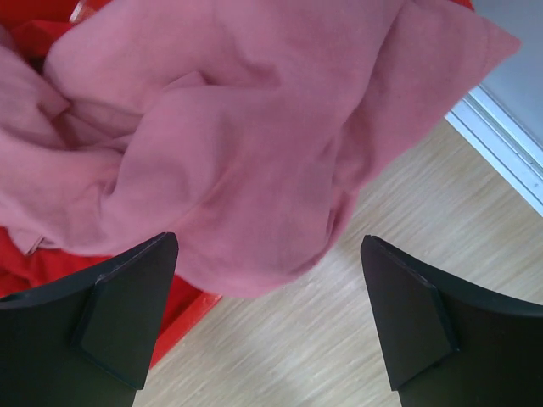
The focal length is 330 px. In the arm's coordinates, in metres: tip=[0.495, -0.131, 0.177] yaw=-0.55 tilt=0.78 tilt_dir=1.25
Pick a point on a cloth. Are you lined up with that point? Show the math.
Cloth: pixel (232, 129)
Spot straight below the gripper: (288, 221)
Offset right in the image ≈ -0.033 m
Offset up in the image ≈ 0.056 m
Image right, in the arm's axes = (cos(yaw), sin(yaw)) = (cos(-0.55), sin(-0.55)) = (0.853, -0.523)
Image up, in the arm's axes = (-sin(yaw), cos(yaw)) = (0.523, 0.853)
Move = offset right · image right + offset up · image up = -0.033 · (0.853, -0.523) + 0.056 · (0.523, 0.853) = (0.001, 0.065) m
New position = tip + move = (0.495, -0.131) + (0.001, 0.065) = (0.496, -0.066) m
Distance to move = √(0.001² + 0.065²) = 0.065 m
Lined up (within 0.02 m)? 0.065 ≥ 0.02, so no
